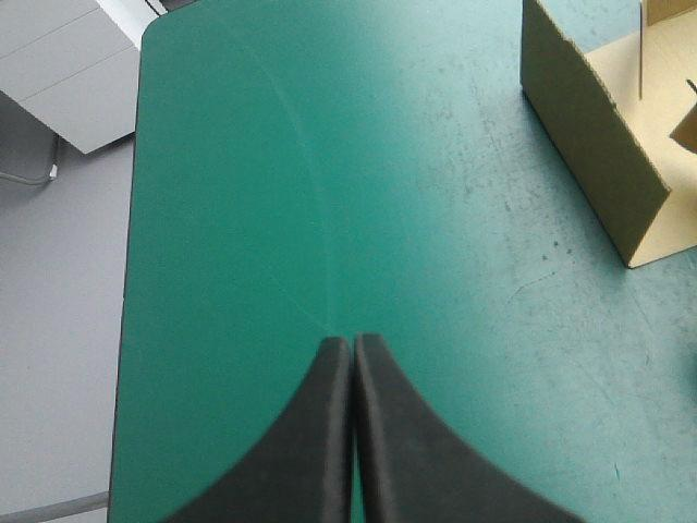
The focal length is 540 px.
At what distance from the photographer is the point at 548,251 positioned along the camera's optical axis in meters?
0.381

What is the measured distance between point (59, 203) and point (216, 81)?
134.9 cm

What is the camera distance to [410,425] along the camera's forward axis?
81 mm

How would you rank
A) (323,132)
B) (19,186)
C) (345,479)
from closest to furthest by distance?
(345,479) < (323,132) < (19,186)

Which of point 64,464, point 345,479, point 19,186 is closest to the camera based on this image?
point 345,479

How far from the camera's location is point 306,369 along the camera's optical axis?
40.4 centimetres

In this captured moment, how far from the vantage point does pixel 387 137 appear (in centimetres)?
47.3

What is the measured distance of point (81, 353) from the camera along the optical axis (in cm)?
140.4

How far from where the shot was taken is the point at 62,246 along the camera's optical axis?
1.606 metres

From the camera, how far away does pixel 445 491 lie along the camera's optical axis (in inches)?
2.48

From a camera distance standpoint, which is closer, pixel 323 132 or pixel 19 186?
pixel 323 132

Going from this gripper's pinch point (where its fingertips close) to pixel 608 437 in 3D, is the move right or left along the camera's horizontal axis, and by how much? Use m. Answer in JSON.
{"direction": "right", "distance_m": 0.155}

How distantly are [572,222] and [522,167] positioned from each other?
2.34 inches

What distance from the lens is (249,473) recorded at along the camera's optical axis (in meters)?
0.069

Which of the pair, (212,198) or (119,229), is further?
(119,229)

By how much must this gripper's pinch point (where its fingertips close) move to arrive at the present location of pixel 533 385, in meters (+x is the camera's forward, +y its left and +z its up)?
(0.228, -0.119, -0.065)

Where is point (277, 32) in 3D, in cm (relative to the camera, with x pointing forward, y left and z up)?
(58.3, 7.2, 21.8)

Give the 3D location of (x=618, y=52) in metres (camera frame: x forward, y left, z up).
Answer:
(0.431, -0.217, 0.144)

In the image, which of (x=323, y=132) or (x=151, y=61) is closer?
(x=323, y=132)

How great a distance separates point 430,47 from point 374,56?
0.055 metres

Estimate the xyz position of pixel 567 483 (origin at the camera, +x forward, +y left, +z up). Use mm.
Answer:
(319, -131, -146)

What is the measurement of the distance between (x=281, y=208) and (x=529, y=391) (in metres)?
0.251

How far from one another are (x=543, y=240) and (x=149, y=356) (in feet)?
1.079

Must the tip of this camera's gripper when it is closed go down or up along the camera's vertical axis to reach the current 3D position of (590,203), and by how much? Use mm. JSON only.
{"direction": "up", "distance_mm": 54}

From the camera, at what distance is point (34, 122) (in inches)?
75.82

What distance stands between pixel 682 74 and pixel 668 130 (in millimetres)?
50

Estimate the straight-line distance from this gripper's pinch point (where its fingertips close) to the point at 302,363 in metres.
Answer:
0.296
